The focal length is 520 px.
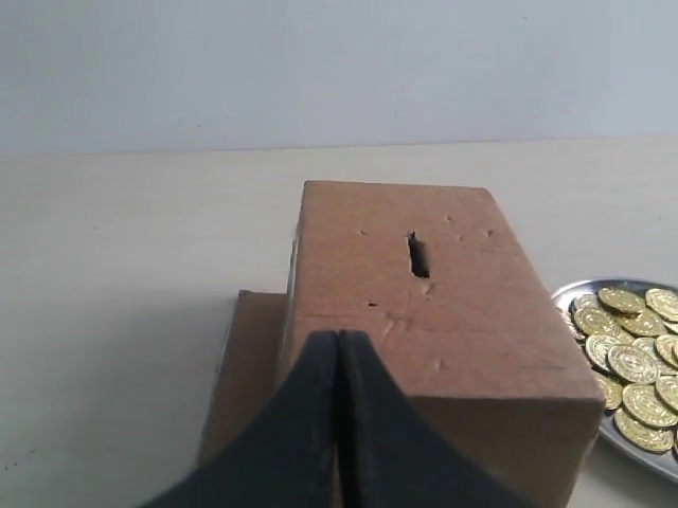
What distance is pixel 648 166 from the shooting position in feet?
2.265

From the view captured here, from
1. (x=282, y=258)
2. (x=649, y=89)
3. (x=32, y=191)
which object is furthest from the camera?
(x=649, y=89)

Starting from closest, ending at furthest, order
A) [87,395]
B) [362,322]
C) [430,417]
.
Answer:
1. [430,417]
2. [362,322]
3. [87,395]

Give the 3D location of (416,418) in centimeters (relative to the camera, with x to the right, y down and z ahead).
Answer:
(1.2, 2.9, 8.1)

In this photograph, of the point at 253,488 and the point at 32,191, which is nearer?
the point at 253,488

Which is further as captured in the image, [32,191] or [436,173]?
[436,173]

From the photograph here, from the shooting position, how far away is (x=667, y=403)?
1.132 ft

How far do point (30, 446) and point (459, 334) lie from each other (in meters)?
0.252

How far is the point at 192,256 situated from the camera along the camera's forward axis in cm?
46.7

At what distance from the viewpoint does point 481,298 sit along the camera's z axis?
265mm

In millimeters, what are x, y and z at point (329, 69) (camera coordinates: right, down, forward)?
(-8, -198, 641)

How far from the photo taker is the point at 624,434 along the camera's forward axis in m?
0.326

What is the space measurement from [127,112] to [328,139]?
0.247 meters

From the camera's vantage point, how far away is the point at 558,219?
22.10 inches

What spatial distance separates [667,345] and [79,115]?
24.67 inches

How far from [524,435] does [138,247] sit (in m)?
0.371

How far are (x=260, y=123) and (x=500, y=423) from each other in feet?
1.702

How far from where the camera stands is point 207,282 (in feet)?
1.436

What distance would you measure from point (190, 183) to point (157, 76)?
5.23 inches

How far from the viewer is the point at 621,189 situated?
2.062 feet

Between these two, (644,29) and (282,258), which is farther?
(644,29)

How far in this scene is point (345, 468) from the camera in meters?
0.091

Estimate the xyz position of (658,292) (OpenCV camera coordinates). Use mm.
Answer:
(270, 52, 442)
